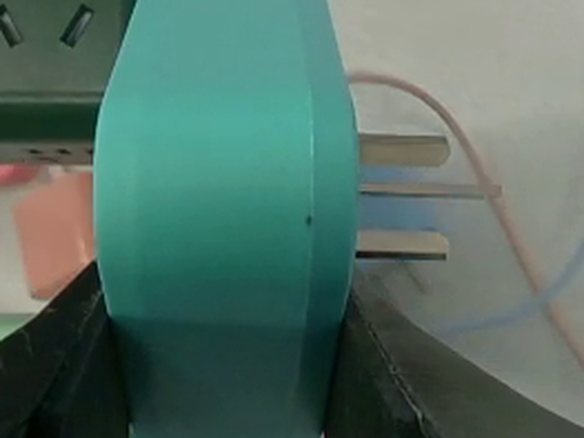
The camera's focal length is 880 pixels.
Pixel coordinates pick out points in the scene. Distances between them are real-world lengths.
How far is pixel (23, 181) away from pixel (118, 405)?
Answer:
11.7 inches.
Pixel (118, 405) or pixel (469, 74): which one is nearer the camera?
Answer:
Pixel (118, 405).
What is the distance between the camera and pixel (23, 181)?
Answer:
15.7 inches.
